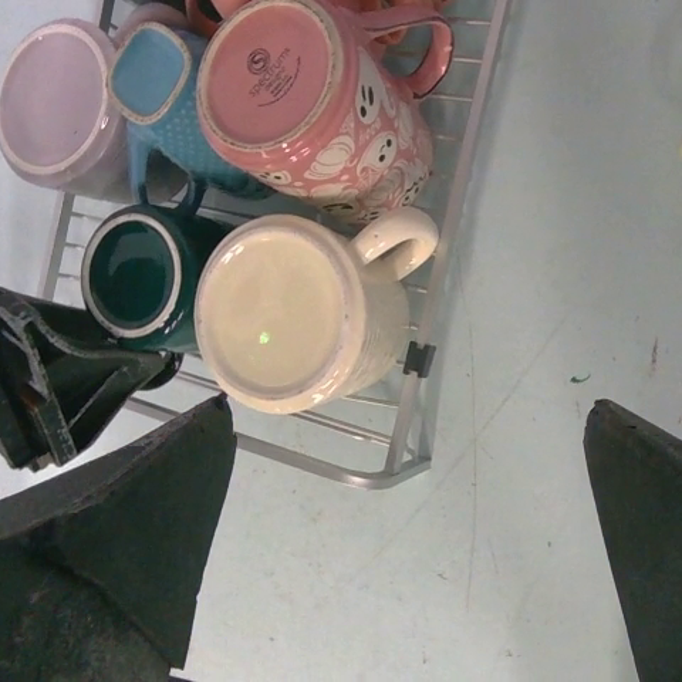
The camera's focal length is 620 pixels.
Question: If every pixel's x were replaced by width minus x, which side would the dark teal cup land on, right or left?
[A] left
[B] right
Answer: B

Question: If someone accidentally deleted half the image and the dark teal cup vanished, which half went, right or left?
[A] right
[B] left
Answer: B

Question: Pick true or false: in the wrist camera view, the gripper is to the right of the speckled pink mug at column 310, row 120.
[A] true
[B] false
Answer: A

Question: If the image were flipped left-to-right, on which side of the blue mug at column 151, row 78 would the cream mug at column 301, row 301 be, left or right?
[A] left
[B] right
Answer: A

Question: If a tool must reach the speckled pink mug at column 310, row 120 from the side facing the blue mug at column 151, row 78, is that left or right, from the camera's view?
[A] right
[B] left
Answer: B

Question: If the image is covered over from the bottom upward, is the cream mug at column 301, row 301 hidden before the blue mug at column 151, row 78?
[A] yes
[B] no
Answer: A

